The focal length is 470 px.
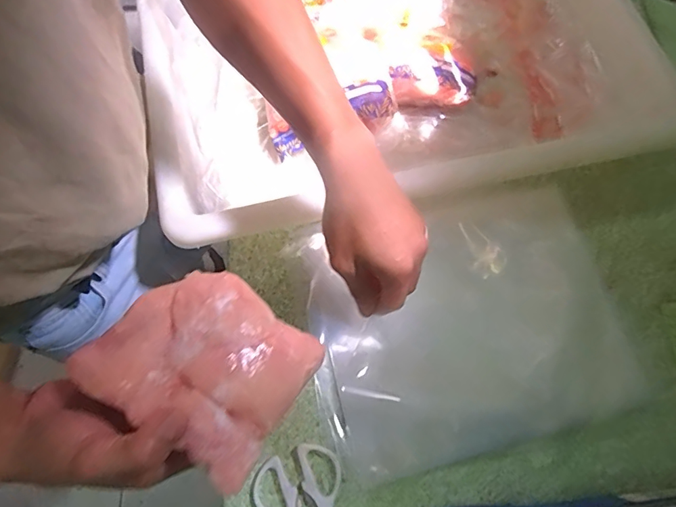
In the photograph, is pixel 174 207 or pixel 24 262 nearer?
pixel 24 262

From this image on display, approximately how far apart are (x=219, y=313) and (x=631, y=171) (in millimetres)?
512

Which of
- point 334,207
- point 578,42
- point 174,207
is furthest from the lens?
point 578,42

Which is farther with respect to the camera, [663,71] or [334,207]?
[663,71]

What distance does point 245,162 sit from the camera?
576 mm

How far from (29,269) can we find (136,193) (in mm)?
103

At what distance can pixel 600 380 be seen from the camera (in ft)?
1.560

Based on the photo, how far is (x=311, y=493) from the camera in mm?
439

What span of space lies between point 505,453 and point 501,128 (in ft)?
1.180

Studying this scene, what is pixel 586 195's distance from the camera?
55.6 centimetres

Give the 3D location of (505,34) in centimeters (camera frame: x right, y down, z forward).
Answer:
(22.7, -29.7, 63.6)

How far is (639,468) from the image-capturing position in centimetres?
45.6

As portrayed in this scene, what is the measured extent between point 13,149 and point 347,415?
350 mm

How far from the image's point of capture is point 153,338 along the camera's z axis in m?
0.330

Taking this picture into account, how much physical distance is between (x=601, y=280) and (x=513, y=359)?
0.148 meters

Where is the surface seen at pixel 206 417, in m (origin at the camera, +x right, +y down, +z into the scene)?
(-0.085, 0.106, 0.307)

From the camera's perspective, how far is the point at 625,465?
45.7 centimetres

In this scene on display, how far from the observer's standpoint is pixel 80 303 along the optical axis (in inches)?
19.27

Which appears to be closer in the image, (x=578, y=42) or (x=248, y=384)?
(x=248, y=384)

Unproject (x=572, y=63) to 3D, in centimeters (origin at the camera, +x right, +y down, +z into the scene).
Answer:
(30.9, -25.2, 61.9)

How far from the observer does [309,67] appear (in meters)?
0.342

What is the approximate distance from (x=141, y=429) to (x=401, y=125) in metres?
0.435

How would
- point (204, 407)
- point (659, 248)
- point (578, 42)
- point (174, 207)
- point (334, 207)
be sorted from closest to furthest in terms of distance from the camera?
point (204, 407), point (334, 207), point (174, 207), point (659, 248), point (578, 42)
